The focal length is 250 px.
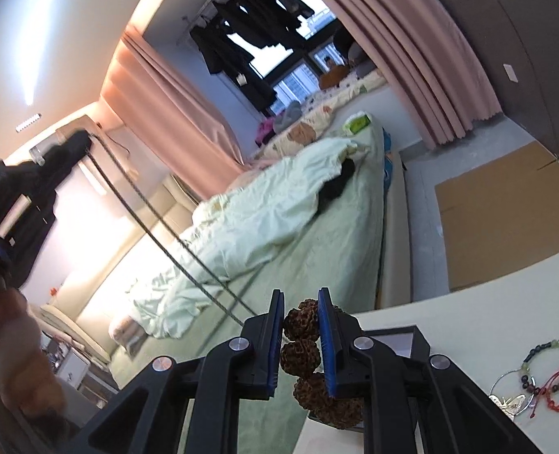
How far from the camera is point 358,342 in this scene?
74 millimetres

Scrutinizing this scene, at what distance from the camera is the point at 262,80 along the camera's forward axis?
2.069 meters

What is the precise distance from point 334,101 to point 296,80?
115.6cm

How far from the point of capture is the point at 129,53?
161.3 centimetres

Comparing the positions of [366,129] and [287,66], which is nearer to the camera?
[366,129]

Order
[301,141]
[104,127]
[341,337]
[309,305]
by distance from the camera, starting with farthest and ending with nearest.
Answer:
[104,127] → [301,141] → [309,305] → [341,337]

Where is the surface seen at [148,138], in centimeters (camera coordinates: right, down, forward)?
(-135.9, -90.2, 222.6)

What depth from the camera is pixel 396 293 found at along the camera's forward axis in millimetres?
622

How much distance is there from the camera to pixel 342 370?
65 millimetres

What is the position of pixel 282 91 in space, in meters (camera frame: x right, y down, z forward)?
(0.013, -1.526, 2.554)

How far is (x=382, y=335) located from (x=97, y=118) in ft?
10.728

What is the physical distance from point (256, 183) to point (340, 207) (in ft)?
2.413

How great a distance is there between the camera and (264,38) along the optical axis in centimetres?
169.5

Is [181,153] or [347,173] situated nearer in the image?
[347,173]

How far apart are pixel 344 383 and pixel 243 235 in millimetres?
799

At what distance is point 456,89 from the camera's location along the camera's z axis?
105.0 cm

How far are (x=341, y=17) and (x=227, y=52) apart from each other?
125.4 cm

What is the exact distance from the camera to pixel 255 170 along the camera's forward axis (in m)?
1.963

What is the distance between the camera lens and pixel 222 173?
2232 millimetres

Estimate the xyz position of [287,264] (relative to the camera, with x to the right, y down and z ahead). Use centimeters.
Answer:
(2.1, 10.1, 68.1)

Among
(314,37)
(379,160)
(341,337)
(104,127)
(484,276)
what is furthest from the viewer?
(104,127)

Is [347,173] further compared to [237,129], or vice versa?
[237,129]

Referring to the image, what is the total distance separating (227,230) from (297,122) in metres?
1.057
